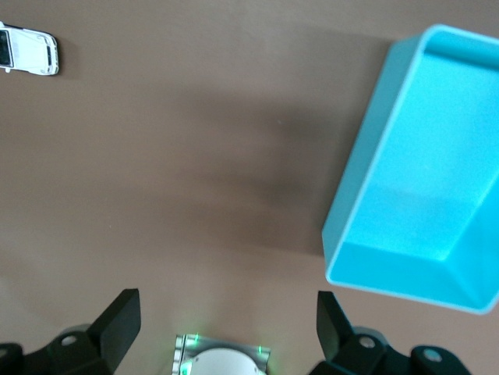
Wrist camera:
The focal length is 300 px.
**How far is the turquoise bin @ (411, 230) from the end of the gripper fingers? I need it in inches. Use a full sentence.**
The distance separating the turquoise bin @ (411, 230) from the fingertips is 16.5 inches.

